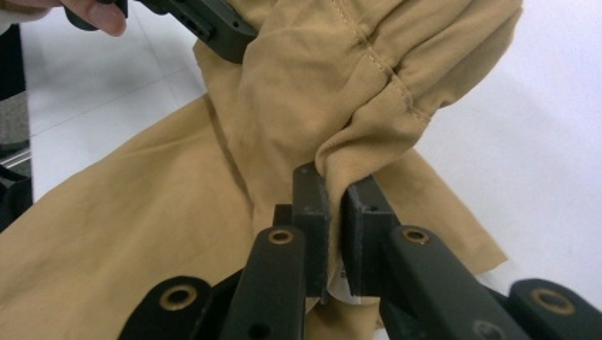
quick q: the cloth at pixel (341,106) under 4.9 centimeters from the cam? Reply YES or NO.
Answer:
NO
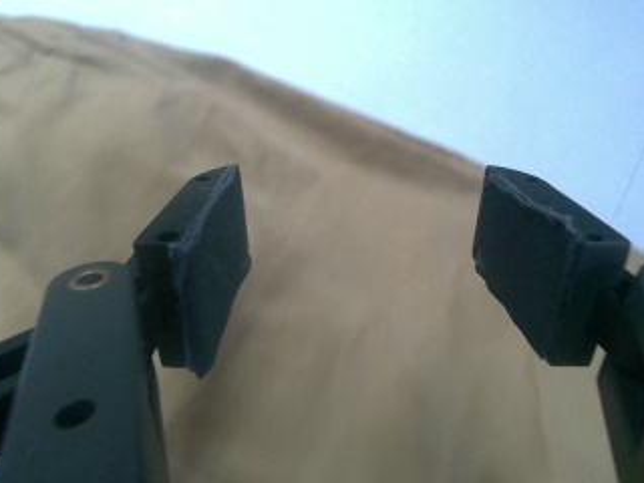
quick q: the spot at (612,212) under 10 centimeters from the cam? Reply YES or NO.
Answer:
NO
